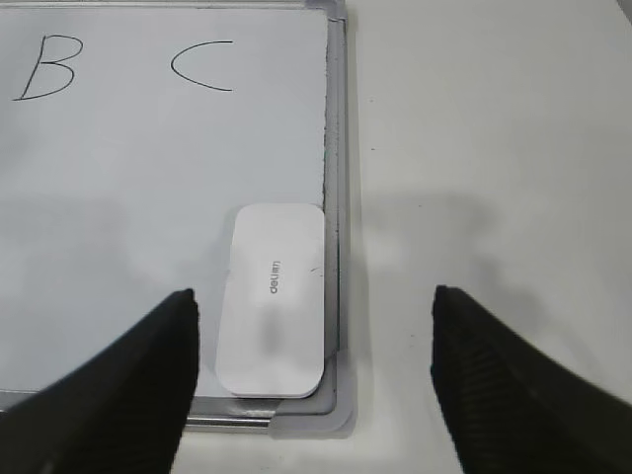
1. Point to an eraser.
<274, 297>
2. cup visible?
Nope
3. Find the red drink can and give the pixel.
I don't see the red drink can anywhere in the frame.
